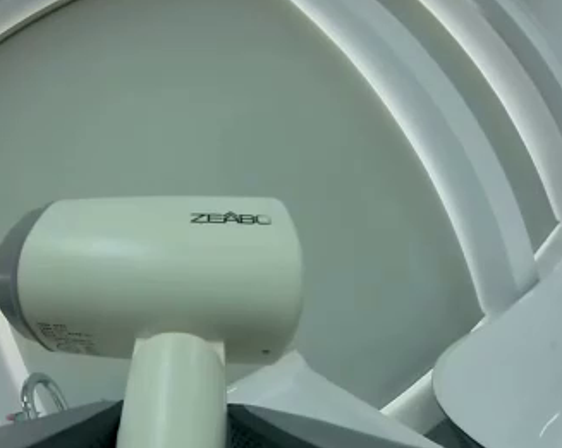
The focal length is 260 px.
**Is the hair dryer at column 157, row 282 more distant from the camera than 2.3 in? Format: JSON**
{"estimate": true}

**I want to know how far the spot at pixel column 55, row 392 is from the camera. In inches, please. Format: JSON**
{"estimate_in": 11.7}

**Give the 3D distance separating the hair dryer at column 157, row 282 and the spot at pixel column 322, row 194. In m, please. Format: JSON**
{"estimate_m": 0.783}

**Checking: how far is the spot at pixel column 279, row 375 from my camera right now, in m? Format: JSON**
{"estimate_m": 0.526}

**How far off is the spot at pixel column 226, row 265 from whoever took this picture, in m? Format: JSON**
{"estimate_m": 0.092}

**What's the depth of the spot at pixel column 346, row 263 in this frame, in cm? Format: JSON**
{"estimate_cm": 80.5}

